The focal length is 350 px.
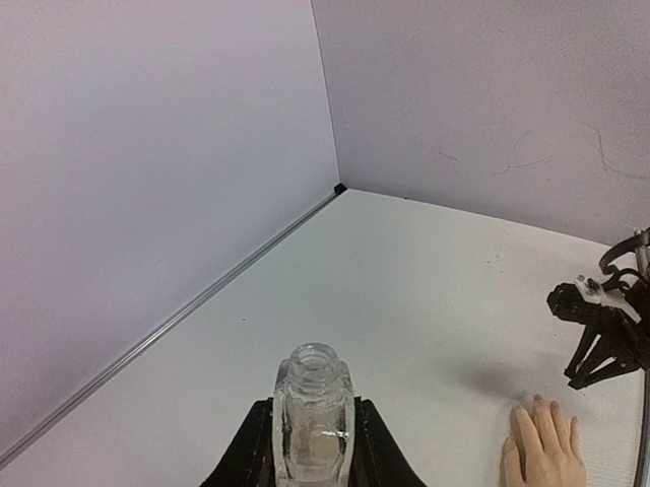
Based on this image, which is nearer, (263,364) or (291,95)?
(263,364)

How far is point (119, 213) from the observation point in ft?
1.59

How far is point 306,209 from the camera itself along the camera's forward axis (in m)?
0.85

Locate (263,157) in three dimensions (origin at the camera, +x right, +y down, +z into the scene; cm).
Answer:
(-11.0, -16.6, 70.5)

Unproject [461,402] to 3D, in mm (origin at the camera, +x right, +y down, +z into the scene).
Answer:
(175, 199, 360)

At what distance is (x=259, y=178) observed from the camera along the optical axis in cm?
70.8

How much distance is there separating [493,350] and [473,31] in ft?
1.84

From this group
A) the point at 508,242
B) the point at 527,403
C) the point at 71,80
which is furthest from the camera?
the point at 508,242

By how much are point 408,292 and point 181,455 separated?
0.41 m

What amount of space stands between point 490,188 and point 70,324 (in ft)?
2.75

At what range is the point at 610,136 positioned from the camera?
0.46 meters

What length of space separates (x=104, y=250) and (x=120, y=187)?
0.336 ft

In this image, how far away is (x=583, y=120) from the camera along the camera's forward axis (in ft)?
1.58

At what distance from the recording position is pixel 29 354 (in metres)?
0.39

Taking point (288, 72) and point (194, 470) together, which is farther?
point (288, 72)

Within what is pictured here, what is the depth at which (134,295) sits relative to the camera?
0.53 metres

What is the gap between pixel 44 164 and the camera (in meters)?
0.37
